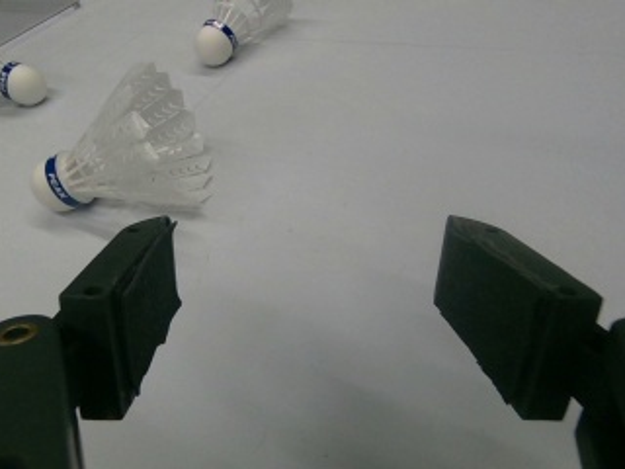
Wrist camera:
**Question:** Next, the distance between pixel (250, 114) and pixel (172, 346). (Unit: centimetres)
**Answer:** About 14.6 centimetres, straight-line.

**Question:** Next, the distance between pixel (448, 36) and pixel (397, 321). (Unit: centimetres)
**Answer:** About 21.9 centimetres, straight-line.

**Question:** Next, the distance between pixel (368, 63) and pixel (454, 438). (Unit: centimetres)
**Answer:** About 22.1 centimetres, straight-line.

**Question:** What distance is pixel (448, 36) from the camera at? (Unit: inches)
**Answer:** Roughly 11.2 inches from the viewpoint.

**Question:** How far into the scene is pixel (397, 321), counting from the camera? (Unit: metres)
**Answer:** Approximately 0.145 metres.

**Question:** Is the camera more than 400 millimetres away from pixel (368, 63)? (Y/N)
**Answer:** N

